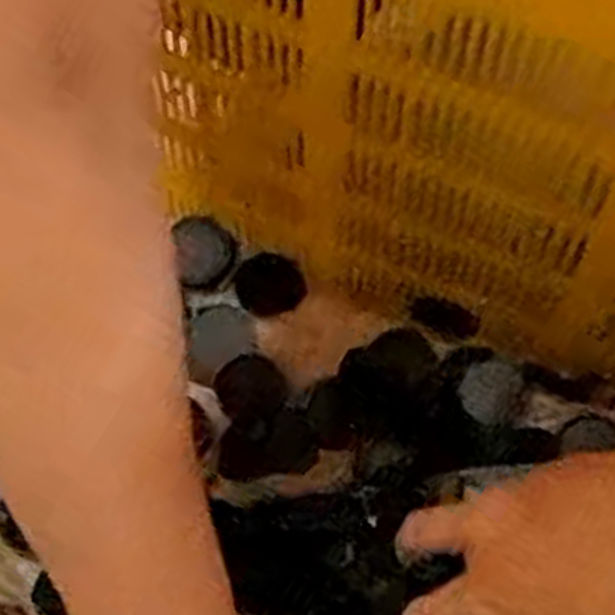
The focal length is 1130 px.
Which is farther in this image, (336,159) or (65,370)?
(336,159)

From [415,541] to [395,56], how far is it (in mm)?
184

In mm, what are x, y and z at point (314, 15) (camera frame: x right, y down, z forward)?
(3, -105, 414)

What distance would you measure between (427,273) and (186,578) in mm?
210

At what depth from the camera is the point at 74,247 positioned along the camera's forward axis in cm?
30.8

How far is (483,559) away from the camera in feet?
1.336

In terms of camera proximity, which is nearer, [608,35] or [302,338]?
[608,35]

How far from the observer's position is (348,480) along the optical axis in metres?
0.548

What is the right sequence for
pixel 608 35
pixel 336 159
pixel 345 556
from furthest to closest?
1. pixel 345 556
2. pixel 336 159
3. pixel 608 35

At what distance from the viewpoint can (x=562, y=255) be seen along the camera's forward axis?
0.467m

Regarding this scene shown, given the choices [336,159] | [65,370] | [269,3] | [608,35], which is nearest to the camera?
[65,370]

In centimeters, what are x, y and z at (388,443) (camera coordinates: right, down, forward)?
(4.0, 6.7, 55.2)

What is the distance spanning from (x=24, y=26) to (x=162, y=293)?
94 millimetres

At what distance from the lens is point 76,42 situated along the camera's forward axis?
10.70 inches

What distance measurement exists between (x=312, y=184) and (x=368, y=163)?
3.9 centimetres

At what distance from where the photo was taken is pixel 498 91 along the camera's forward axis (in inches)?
15.90

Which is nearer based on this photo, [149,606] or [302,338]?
[149,606]

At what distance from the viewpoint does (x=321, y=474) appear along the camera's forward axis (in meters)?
0.549

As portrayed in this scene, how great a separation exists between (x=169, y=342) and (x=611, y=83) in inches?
6.70

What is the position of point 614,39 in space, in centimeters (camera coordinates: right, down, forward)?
(9.9, -8.6, 36.4)

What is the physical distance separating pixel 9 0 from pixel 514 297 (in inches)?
12.17

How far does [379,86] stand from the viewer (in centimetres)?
43.1

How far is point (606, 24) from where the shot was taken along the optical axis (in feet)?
1.185
